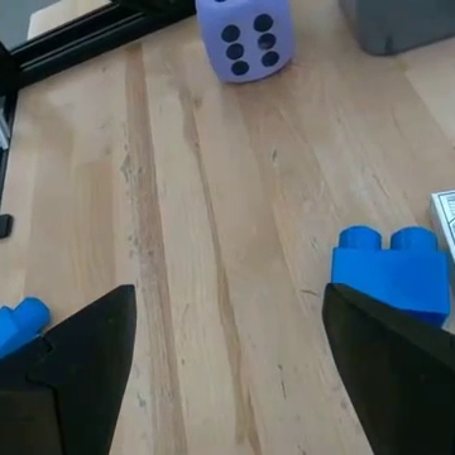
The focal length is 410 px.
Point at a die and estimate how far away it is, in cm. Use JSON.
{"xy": [247, 25], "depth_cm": 35.5}
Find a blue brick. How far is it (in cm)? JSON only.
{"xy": [398, 273], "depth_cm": 24.1}
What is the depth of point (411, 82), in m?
0.342
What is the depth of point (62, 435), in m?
0.061
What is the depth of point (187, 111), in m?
0.419
